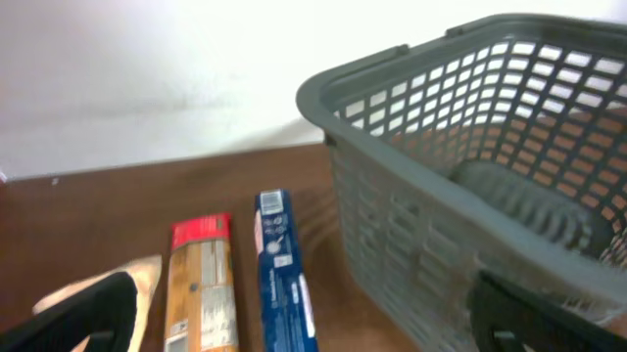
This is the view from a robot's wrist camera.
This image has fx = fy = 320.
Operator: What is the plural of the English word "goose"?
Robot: The plural of "goose" is "geese".
Operator: For alignment with the point at (284, 274), is a left correction of the hand required? Reply YES or NO.
Robot: YES
Operator: How far left or right should I steer the arm to line up with the packet at (201, 284)?
Robot: 153 mm left
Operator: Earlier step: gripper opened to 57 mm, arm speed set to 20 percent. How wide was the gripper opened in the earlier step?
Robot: 57 mm
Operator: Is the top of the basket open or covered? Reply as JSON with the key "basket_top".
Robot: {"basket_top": "open"}
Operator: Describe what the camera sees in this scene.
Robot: A dark plastic basket with a grid of holes stands on a brown surface in front of a pale wall. To its left lie a few long, slim items that look like wrapped snacks, one mostly blue and another red and tan. Dark gripper fingers show at the bottom corners.
Operator: Measured only along the gripper's pointing direction, how far away from the fingertips is the packet at (201, 284)?
Robot: ~246 mm
